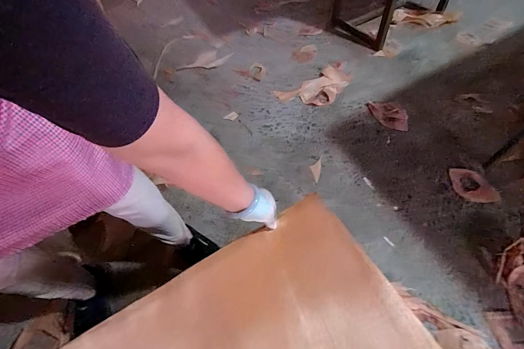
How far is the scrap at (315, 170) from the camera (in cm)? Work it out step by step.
Endpoints: (317, 160), (316, 183)
True size ≈ 9.5 cm
Size in pixels = √((317 − 316)² + (183 − 160)²) = 23 px
Focal length ≈ 260 px
Depth = focal length × true size / size in pixels = 260 × 9.5 / 23 = 107.4 cm
